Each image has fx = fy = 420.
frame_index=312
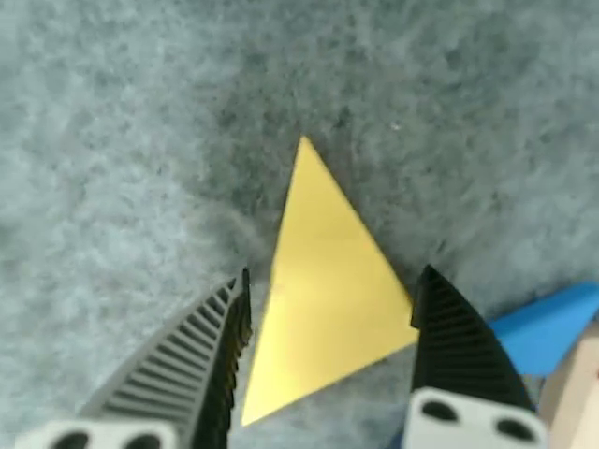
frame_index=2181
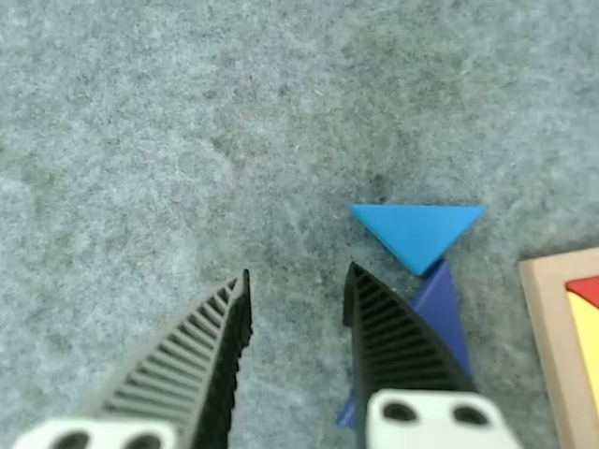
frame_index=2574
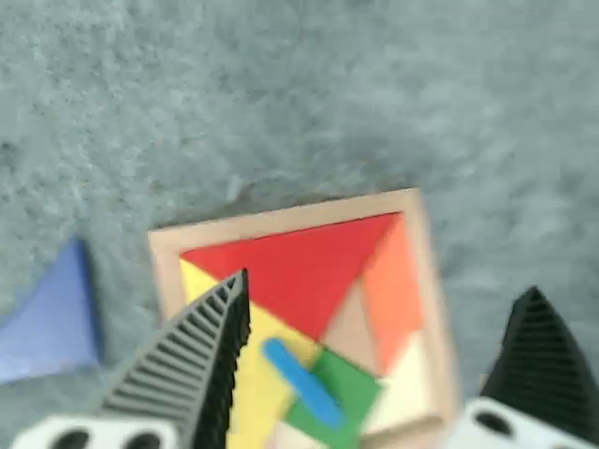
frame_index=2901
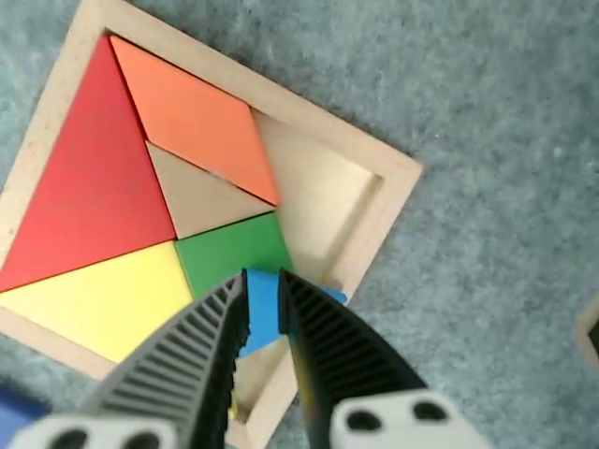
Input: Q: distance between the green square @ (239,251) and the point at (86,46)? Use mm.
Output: From the green square @ (239,251) to the point at (86,46) it is 81 mm.
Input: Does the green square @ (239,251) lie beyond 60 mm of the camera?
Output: Yep.
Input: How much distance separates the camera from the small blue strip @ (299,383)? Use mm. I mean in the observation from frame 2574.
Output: From the lens, the small blue strip @ (299,383) is about 171 mm away.
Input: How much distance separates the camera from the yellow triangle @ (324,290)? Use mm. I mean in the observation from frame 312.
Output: The range from the camera to the yellow triangle @ (324,290) is 118 mm.
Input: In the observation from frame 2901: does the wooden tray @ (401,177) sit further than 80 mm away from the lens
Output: Yep.
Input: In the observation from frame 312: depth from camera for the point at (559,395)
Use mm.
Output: The point at (559,395) has a depth from the camera of 142 mm.
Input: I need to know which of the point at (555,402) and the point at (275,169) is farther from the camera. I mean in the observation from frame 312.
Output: Comparing the point at (275,169) and the point at (555,402), the more distant object is the point at (555,402).
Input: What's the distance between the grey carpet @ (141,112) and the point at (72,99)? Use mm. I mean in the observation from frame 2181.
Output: The distance separating the grey carpet @ (141,112) and the point at (72,99) is roughly 28 mm.
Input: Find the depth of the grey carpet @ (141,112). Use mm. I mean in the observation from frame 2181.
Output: From where the picture was taken, the grey carpet @ (141,112) is about 164 mm away.
